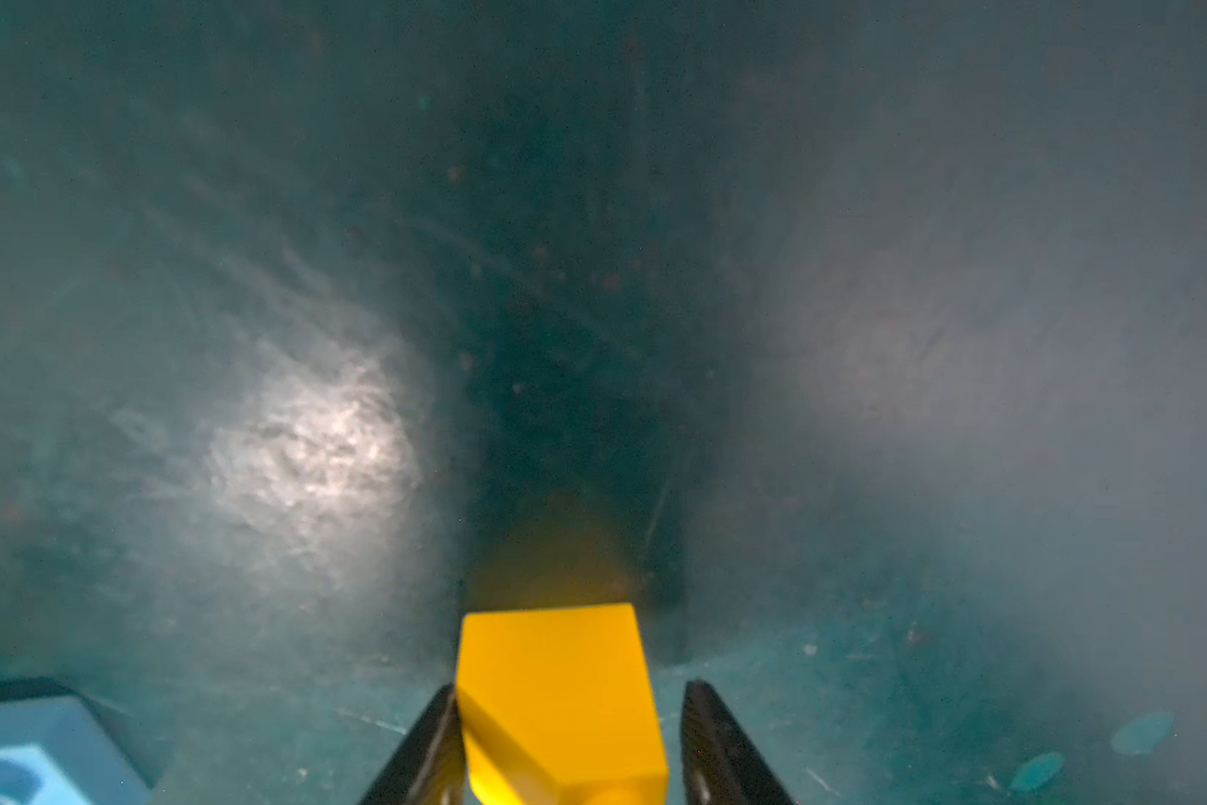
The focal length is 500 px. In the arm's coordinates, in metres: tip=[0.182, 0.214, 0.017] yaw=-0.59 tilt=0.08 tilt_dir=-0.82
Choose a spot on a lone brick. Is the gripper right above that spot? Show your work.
Lone brick: at (557, 729)
Spot straight below the gripper: (563, 670)
Gap right in the image ≈ -0.003 m
Gap up in the image ≈ 0.016 m, after correcting for the viewing angle (in raw pixels, the point is below the landing spot)
Image right, in the arm's axes = (cos(yaw), sin(yaw)) = (cos(-0.59), sin(-0.59)) = (0.831, -0.556)
Image up, in the arm's axes = (-sin(yaw), cos(yaw)) = (0.556, 0.831)
Move = gap right · image right + gap up · image up = -0.003 · (0.831, -0.556) + 0.016 · (0.556, 0.831) = (0.006, 0.015) m
Target = tip + move = (0.182, 0.214) + (0.006, 0.015) = (0.188, 0.229) m
Length of the move = √(0.006² + 0.015²) = 0.016 m
Lined up (within 0.02 m)? 0.016 < 0.02, so yes
